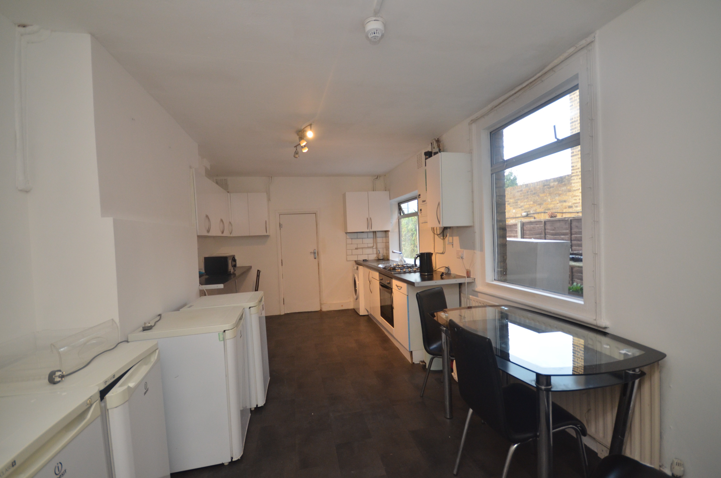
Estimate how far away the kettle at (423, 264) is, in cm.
349.2
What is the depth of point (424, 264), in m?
3.417
